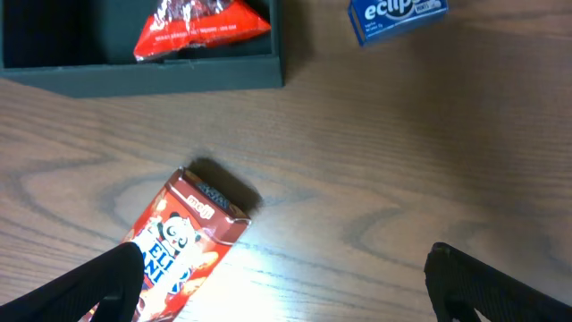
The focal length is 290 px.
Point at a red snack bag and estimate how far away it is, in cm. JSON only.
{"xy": [189, 226], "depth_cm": 22.8}
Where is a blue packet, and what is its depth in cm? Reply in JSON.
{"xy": [382, 18], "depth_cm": 24.8}
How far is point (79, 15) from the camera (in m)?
0.28
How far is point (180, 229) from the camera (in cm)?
22.9
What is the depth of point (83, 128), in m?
0.28
